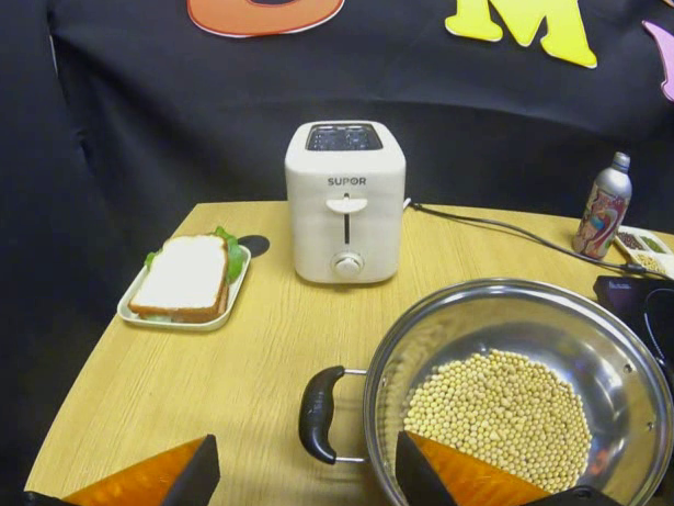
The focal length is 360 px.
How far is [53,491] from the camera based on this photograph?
0.150 metres

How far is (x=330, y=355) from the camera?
0.312 m

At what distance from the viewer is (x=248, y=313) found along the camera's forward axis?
0.356m

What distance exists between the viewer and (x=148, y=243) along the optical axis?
691 mm

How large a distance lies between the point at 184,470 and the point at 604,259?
601 millimetres

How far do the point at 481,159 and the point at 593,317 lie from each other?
17.99 inches

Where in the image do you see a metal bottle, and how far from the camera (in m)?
[604, 207], 0.388 m

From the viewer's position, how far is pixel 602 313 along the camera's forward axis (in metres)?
0.253

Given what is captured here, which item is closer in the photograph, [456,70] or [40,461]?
[40,461]

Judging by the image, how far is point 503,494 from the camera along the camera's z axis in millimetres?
76

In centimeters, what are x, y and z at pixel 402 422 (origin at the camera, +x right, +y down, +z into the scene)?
(5.5, 15.0, 24.5)

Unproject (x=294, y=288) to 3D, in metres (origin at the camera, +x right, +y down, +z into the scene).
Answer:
(-0.048, 0.045, 0.392)

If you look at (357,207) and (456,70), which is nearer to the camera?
(357,207)

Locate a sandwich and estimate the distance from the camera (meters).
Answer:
(183, 278), 0.352 meters

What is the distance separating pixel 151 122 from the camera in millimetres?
533

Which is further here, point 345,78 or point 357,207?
point 345,78

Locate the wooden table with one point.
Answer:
(227,389)

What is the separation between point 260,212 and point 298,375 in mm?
339

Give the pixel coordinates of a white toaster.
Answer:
[346,201]

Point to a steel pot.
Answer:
(607, 355)

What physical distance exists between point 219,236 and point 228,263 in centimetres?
5.2

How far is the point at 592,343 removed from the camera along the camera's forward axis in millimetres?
259
